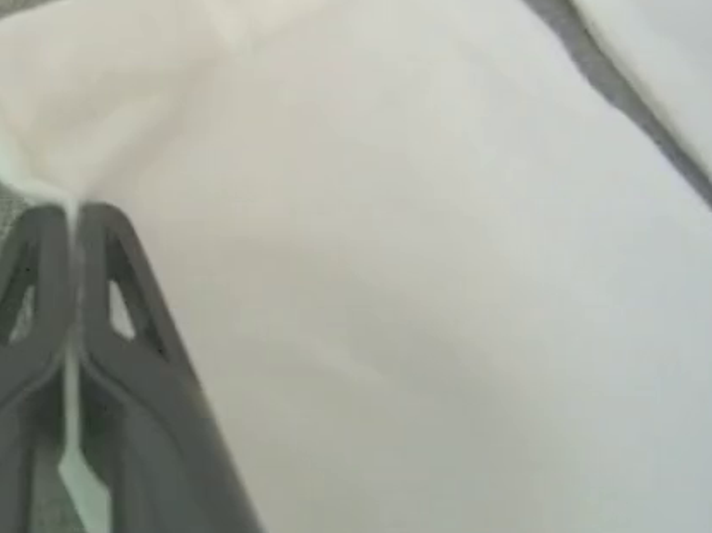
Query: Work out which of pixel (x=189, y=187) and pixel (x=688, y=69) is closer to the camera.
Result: pixel (x=189, y=187)
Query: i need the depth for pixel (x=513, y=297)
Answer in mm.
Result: 152
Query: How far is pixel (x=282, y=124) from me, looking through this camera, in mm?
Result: 147
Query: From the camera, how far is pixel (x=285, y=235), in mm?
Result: 139
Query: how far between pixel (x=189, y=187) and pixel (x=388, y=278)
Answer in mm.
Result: 35
